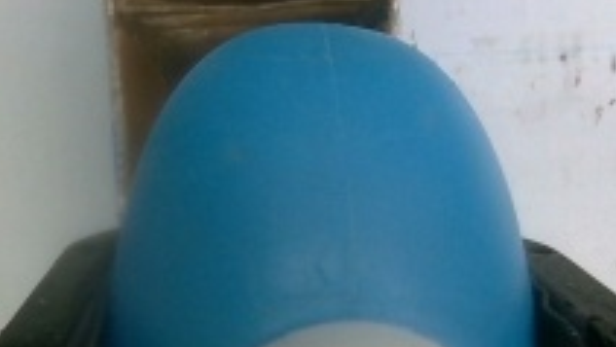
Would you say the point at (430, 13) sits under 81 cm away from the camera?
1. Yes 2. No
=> 1
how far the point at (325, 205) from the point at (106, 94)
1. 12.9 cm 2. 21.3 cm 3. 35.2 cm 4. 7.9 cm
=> 3
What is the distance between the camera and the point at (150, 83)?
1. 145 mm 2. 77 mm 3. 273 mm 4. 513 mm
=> 3
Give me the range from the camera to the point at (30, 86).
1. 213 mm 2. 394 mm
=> 2
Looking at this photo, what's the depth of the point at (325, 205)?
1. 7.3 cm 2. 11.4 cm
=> 1
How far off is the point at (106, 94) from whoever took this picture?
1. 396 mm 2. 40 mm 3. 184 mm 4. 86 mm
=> 1
